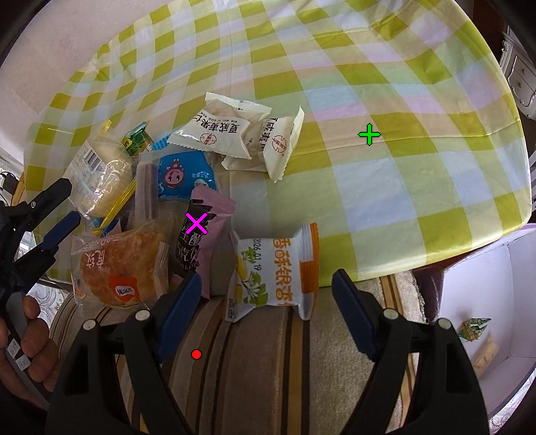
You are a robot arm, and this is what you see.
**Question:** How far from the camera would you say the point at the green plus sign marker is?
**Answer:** Measured from the camera, the point at the green plus sign marker is 161 mm away.

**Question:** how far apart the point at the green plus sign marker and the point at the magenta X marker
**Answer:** Straight-line distance, the point at the green plus sign marker to the point at the magenta X marker: 164 mm.

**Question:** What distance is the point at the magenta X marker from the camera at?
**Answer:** In camera coordinates, the point at the magenta X marker has a depth of 128 mm.

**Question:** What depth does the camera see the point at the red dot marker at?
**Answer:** The depth of the point at the red dot marker is 100 mm.

